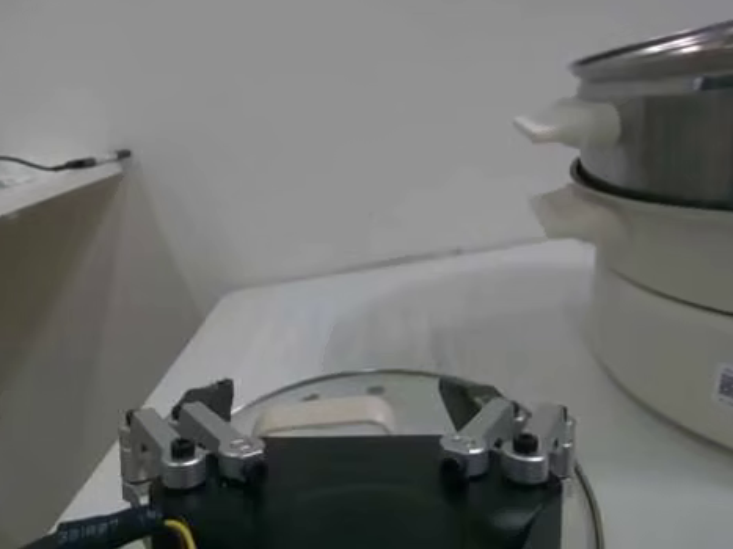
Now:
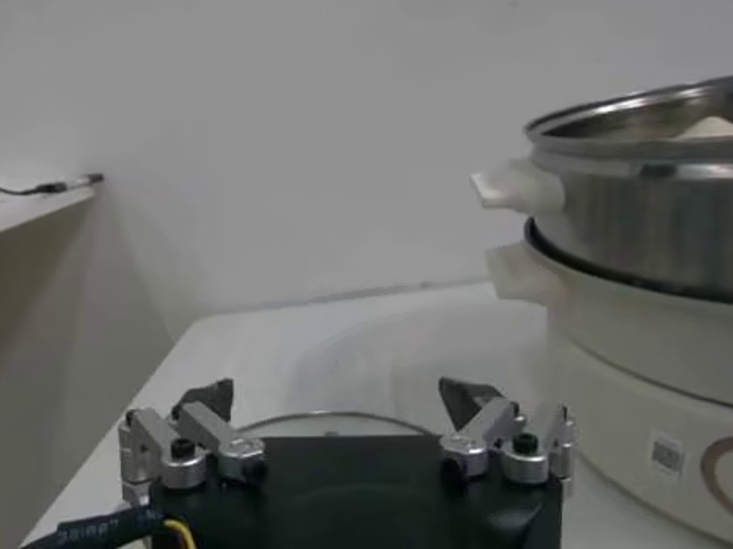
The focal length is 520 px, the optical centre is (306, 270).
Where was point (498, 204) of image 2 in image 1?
[547, 138]
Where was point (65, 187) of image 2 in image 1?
[94, 162]
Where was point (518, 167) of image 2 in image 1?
[566, 103]
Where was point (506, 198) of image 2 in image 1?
[556, 131]
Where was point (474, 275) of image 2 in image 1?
[507, 240]
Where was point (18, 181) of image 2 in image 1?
[48, 157]
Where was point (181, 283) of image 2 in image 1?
[209, 257]
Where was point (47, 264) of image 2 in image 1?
[77, 243]
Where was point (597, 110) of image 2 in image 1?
[648, 50]
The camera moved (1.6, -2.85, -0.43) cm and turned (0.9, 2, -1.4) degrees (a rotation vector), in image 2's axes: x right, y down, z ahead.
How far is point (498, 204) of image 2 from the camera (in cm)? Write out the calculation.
Match in image 1: (547, 138)
Lens distortion: small
Without the rotation = (547, 138) rotated by (-0.9, -2, 1.4) degrees = (527, 154)
Shift in y = 154 − 204 = -50 px
Pixels from centre = 154 − 270 = -116 px
Depth = (focal length × move down − pixels from centre × move ahead) ÷ shift = (520 × (-2.85) − (-116) × (-0.43)) ÷ (-50) = (-1482 − 49.88) ÷ (-50) = -1531.88 ÷ (-50) = 30.6 cm
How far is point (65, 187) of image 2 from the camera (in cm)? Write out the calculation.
Match in image 1: (94, 162)
Lens distortion: small
Without the rotation = (94, 162) rotated by (-0.9, -2, 1.4) degrees = (76, 164)
Shift in y = 164 − 187 = -23 px
Pixels from centre = 164 − 270 = -106 px
Depth = (focal length × move down − pixels from centre × move ahead) ÷ shift = (520 × (-2.85) − (-106) × (-0.43)) ÷ (-23) = (-1482 − 45.58) ÷ (-23) = -1527.58 ÷ (-23) = 66.4 cm
